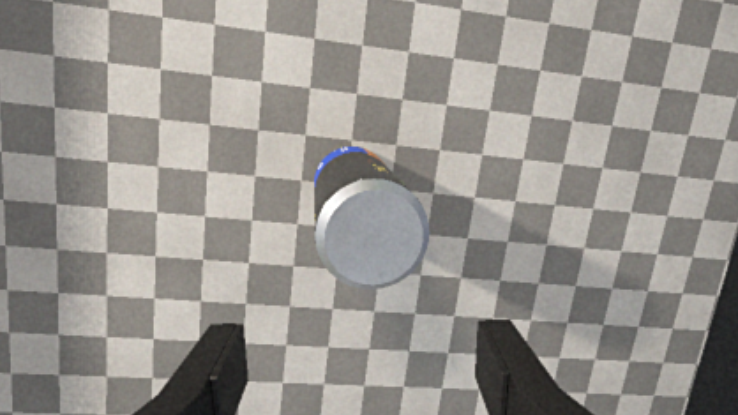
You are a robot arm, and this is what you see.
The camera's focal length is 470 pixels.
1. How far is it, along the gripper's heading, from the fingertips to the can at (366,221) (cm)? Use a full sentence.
Along where the gripper points, the separation between its tips and the can at (366,221) is 8.5 cm.
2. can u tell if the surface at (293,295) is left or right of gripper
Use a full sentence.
With the gripper as reference, the surface at (293,295) sits to the left.
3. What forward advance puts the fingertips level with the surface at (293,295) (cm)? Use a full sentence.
To be level with the surface at (293,295), the gripper must still advance 21.1 cm.
